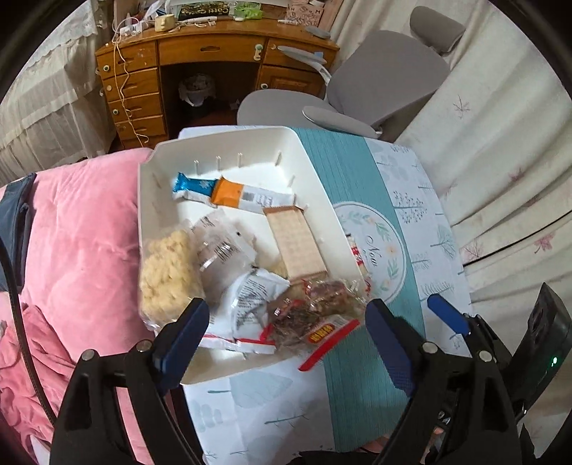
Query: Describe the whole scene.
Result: A white bin holding several packaged items sits on a table with a blue-green and white floral covering, with black gripper parts in the foreground. Pink fabric lies to the left, and behind the table are a wooden desk with drawers and a grey office chair. Pale curtains hang at both sides of the room.
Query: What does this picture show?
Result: It shows a robot gripper's view of a white bin of packaged items on a covered table, in a room with a wooden desk and a grey chair.
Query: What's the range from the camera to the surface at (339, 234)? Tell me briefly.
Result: Maybe 28 centimetres.
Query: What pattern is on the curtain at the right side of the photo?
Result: The pale curtain has a scattered pattern of small flowers.
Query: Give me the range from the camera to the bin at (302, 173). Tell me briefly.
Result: About 33 centimetres from the camera.
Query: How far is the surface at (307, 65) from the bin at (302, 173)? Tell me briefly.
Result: 88 centimetres or so.
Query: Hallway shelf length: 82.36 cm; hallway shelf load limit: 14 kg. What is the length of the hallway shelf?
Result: The hallway shelf is 82.36 cm long.
